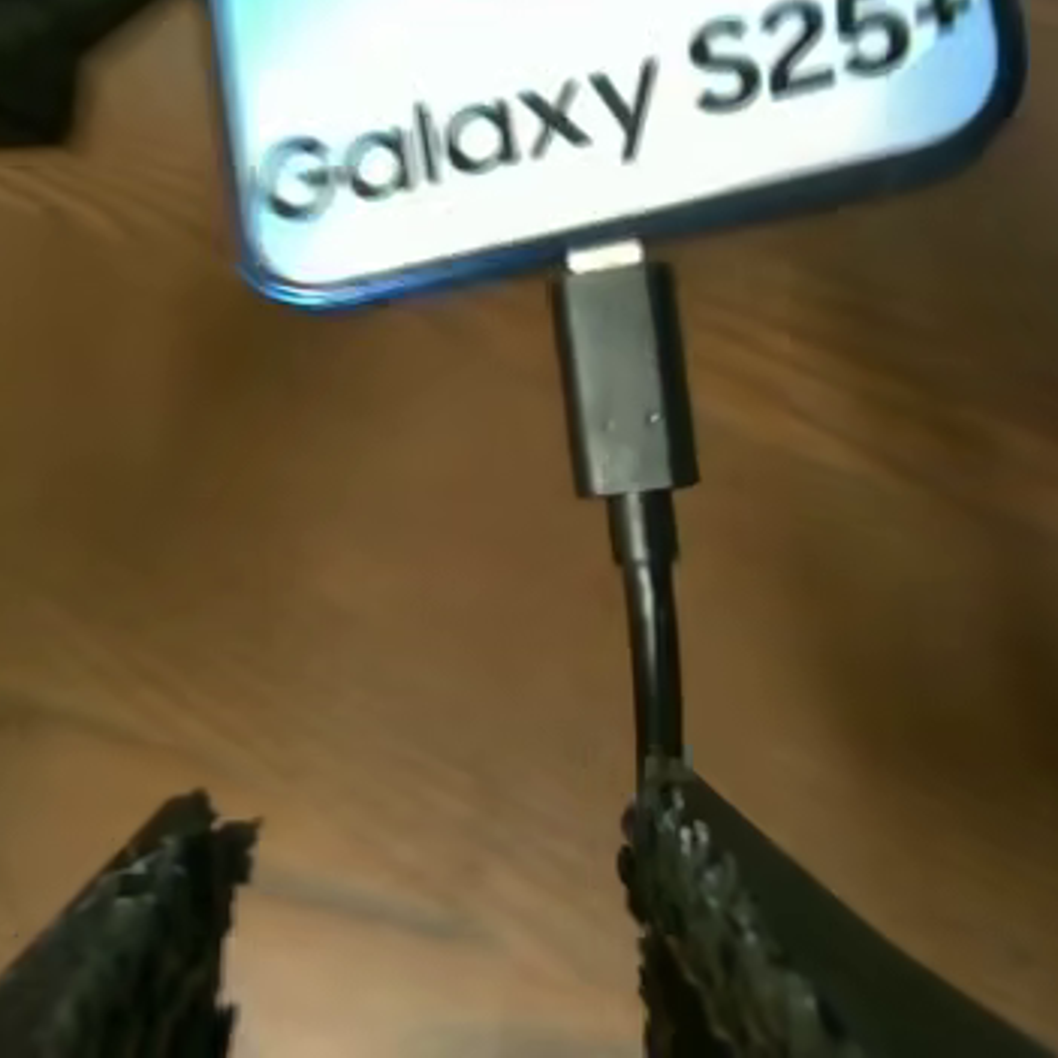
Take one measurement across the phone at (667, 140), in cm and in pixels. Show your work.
Real size ≈ 7.1 cm
Edge pixels: (227, 140), (987, 140)
Size in pixels = 987 − 227 = 760 px
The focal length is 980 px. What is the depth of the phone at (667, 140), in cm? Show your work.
Depth = focal length × real size ÷ size in pixels = 980 × 7.1 ÷ 760 = 9.2 cm
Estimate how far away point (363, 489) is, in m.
0.359
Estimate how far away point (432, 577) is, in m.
0.336
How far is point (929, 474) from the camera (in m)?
0.306
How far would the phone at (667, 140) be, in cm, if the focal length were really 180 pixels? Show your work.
Depth = focal length × real size ÷ size in pixels = 180 × 7.1 ÷ 760 = 1.7 cm
